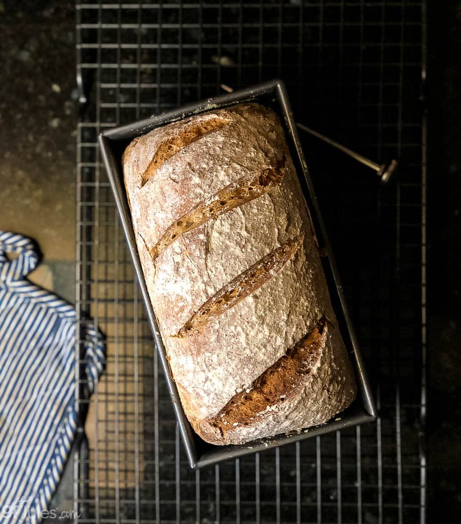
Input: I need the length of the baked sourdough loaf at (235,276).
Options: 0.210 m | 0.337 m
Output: 0.210 m
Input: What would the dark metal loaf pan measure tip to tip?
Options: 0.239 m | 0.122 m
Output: 0.239 m
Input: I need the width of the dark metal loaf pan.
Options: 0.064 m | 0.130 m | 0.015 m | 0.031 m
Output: 0.130 m
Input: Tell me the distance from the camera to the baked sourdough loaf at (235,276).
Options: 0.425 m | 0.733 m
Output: 0.425 m
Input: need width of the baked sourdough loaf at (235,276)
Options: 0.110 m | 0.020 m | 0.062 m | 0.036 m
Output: 0.110 m
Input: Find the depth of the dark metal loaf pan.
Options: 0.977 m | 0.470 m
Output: 0.470 m
